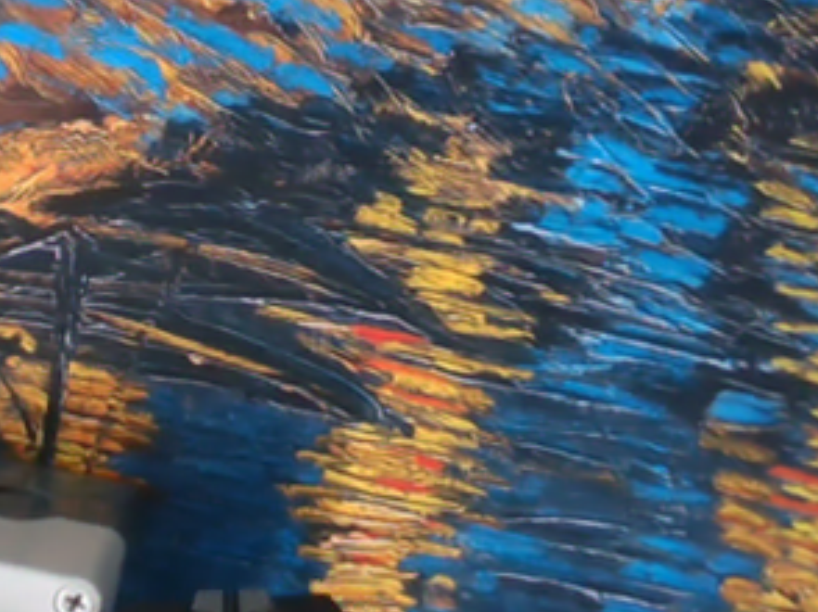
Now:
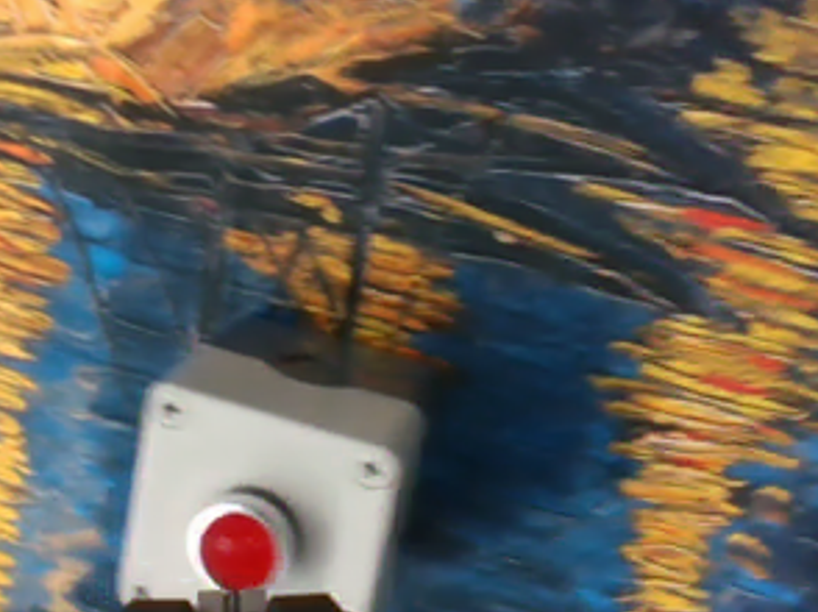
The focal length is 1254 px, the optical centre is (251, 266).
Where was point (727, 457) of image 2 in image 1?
[400, 552]
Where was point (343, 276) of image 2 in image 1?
[41, 404]
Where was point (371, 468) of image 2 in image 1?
[74, 602]
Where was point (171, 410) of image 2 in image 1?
out of view
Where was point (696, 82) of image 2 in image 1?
[359, 212]
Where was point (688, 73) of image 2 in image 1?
[352, 205]
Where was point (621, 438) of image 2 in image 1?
[308, 541]
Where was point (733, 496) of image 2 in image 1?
[407, 588]
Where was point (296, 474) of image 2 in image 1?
out of view
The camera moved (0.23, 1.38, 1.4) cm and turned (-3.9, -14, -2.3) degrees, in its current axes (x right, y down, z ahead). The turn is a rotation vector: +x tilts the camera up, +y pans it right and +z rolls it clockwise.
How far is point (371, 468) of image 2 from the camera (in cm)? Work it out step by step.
Same point in image 1: (74, 602)
Lens distortion: small
Without the rotation = (74, 602) rotated by (3.9, 14, 2.3) degrees = (371, 509)
Parallax in y = 509 − 468 = 41 px
Pixels from centre = 509 − 266 = 243 px
Depth = (focal length × move down − pixels from centre × move ahead) ÷ parallax = (1254 × 1.38 − 243 × 1.4) ÷ 41 = (1730.52 − 340.2) ÷ 41 = 1390.32 ÷ 41 = 33.9 cm
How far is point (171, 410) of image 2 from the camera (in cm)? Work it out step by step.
Same point in image 1: out of view, so can't triangulate
Estimated depth ≈ 36.2 cm
